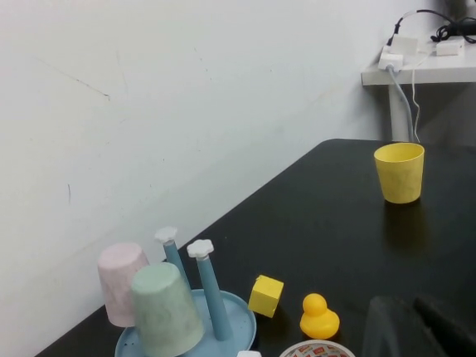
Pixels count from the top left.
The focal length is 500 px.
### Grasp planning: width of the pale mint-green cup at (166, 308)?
About 6.6cm.

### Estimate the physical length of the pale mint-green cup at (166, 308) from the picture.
About 10.2cm.

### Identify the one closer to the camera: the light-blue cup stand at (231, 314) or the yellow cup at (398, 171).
The light-blue cup stand.

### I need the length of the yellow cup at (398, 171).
About 10.9cm.

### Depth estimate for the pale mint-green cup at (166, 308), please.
About 53.0cm.

